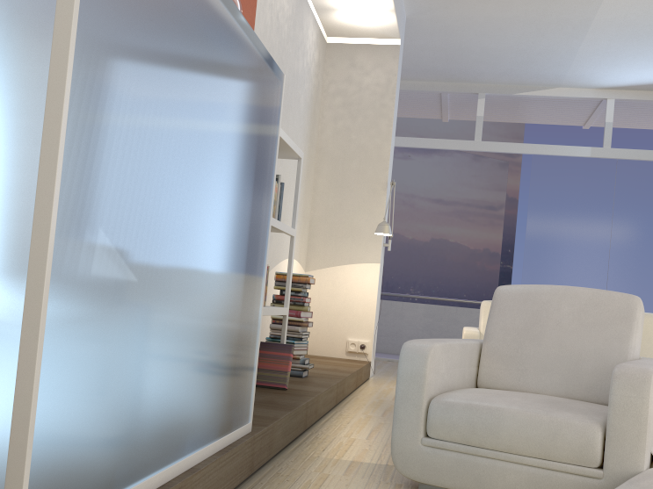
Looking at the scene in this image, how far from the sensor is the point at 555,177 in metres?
9.72

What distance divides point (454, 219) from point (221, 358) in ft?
45.6

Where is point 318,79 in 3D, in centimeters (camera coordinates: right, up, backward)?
(-8, 154, -736)

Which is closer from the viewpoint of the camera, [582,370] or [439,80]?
[582,370]

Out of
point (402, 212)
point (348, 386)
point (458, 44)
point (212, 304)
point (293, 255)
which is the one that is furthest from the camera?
point (402, 212)

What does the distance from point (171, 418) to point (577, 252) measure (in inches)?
327

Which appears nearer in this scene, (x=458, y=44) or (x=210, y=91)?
(x=210, y=91)

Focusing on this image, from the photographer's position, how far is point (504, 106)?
10557mm

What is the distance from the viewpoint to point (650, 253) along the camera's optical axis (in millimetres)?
9476

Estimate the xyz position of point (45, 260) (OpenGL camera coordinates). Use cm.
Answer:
(-50, -3, -137)

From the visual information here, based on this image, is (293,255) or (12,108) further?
(293,255)

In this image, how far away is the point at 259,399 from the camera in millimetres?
3935

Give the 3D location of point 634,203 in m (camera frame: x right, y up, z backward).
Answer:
(3.71, 0.50, -9.56)

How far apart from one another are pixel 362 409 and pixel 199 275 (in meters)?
3.12

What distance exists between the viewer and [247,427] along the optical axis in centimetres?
291

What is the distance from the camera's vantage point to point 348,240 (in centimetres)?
742

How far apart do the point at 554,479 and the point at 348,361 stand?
4.39 metres

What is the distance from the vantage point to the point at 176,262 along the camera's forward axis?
6.65 ft

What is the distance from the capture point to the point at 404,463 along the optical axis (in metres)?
2.98

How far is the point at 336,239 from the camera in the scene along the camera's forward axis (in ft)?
24.4

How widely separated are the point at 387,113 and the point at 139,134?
233 inches

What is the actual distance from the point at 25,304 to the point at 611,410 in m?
2.02

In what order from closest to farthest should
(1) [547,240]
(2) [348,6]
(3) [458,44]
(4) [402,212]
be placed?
(2) [348,6] < (3) [458,44] < (1) [547,240] < (4) [402,212]
